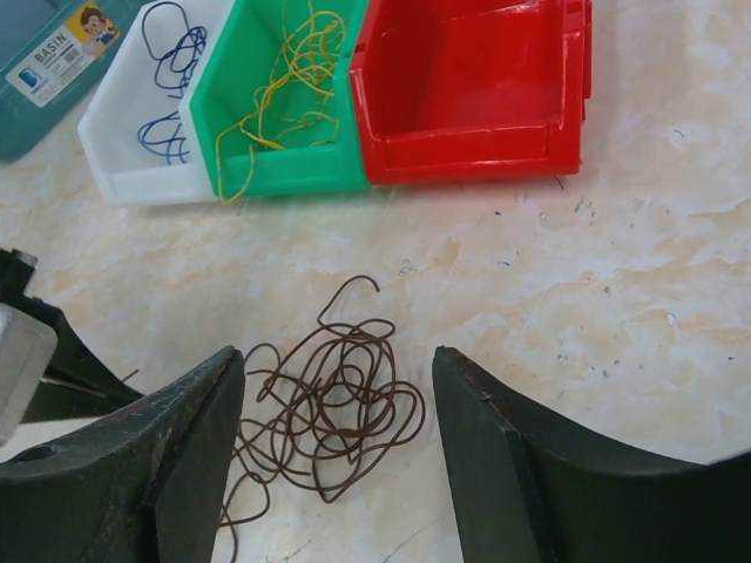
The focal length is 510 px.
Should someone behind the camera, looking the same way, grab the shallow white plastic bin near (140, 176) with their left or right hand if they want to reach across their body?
right

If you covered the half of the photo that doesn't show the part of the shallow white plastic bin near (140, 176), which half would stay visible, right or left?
left

